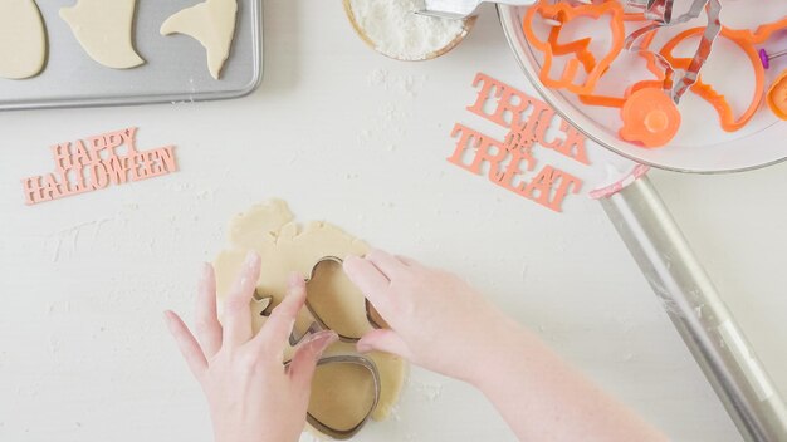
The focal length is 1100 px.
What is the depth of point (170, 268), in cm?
107.4
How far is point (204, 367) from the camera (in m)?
1.008
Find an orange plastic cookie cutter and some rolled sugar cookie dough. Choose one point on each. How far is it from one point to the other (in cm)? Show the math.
Orange plastic cookie cutter: pixel (708, 88), depth ≈ 101.8 cm
Rolled sugar cookie dough: pixel (303, 258), depth ≈ 107.0 cm
Gap across the image ≈ 41.2 cm
Depth gap = 107.0 - 101.8 = 5.2 cm
Distance = sqrt(gap across the image^2 + depth gap^2) = sqrt(41.2^2 + 5.2^2) = 41.5 cm
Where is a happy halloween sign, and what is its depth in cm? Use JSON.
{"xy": [98, 166], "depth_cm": 106.4}
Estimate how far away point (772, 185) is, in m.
1.076
